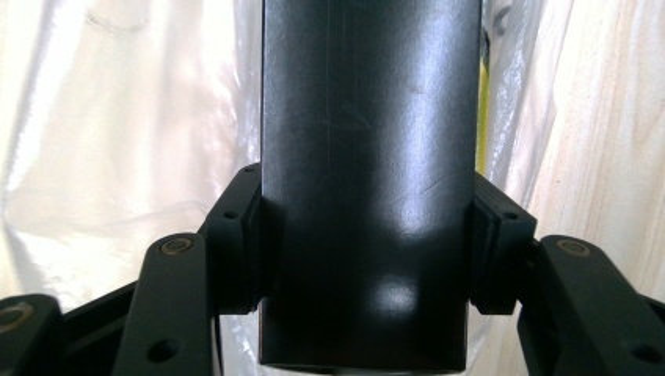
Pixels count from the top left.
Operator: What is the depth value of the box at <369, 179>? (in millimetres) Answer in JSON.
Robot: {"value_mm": 85}
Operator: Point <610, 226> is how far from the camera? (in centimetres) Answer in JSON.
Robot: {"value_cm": 16.1}
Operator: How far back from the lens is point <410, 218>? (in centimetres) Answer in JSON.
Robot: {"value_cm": 8.5}
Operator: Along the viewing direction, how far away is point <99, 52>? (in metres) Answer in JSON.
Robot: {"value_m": 0.182}
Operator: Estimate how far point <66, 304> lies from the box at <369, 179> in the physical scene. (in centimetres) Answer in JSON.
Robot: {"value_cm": 20.7}
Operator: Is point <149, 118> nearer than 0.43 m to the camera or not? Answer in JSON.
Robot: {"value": true}
